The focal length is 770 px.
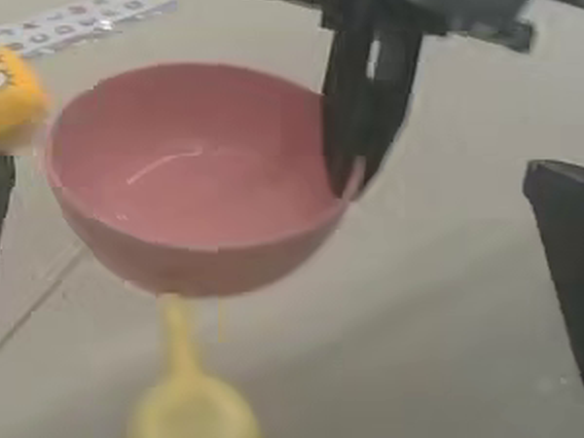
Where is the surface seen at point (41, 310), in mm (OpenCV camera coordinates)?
(-150, 55, 460)

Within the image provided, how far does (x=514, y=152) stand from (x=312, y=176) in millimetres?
295

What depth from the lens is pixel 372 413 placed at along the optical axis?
0.420 metres

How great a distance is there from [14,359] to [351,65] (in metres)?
0.272

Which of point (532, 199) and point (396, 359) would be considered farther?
point (396, 359)

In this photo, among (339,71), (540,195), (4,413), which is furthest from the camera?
(4,413)

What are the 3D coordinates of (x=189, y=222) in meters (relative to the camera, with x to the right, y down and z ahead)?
(-0.041, 0.001, 0.307)

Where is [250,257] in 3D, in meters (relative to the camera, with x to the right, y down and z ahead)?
(-0.014, 0.012, 0.262)

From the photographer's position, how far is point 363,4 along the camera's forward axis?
279mm

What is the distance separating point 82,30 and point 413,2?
464 mm

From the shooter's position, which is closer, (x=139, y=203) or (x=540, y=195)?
(x=540, y=195)

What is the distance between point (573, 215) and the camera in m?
0.097

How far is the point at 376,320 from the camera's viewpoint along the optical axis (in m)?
0.460

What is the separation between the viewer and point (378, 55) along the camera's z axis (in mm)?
281

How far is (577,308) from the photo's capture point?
0.315 feet

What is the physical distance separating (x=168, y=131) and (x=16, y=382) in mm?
188

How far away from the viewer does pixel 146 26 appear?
668 millimetres

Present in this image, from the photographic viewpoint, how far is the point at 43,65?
624mm

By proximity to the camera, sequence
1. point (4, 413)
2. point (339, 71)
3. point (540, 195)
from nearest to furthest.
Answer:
point (540, 195) < point (339, 71) < point (4, 413)

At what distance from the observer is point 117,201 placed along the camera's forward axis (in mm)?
309

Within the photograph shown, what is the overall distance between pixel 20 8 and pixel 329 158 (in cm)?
49.6

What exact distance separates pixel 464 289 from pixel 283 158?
0.197 metres

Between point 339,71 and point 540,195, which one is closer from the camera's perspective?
point 540,195
